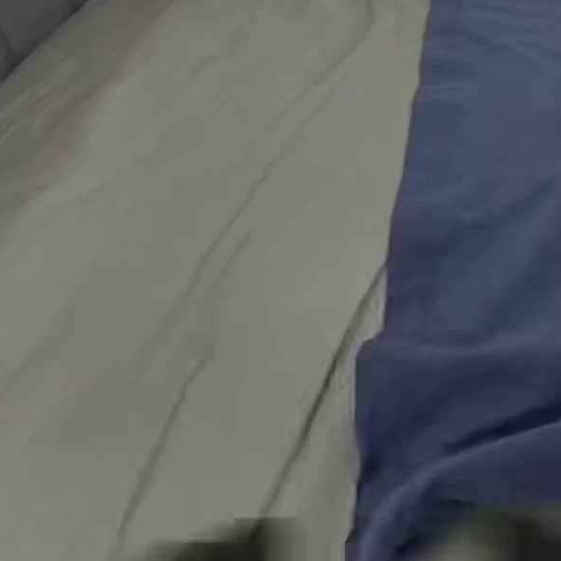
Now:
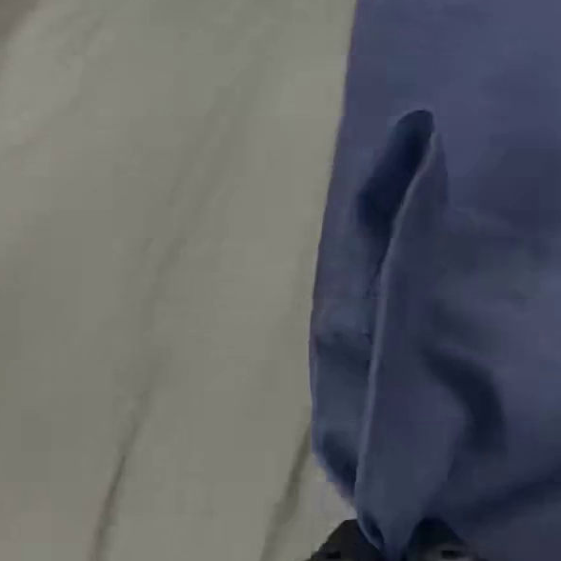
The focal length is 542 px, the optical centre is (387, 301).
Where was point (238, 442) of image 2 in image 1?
[267, 410]
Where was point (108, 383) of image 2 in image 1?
[164, 363]
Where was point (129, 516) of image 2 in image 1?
[168, 465]
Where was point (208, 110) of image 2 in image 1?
[264, 165]
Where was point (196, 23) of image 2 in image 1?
[258, 97]
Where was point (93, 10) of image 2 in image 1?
[170, 80]
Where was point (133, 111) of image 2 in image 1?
[202, 163]
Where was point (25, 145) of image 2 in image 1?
[107, 183]
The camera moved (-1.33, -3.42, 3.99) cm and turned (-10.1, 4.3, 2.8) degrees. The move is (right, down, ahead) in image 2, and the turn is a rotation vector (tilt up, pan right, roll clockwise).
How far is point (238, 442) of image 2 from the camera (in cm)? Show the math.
In image 1: (267, 410)
Lens distortion: too large to triangulate
Depth ~ 15.6 cm
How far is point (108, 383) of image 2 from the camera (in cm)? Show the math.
In image 1: (164, 363)
Lens distortion: too large to triangulate
Depth ~ 16.7 cm
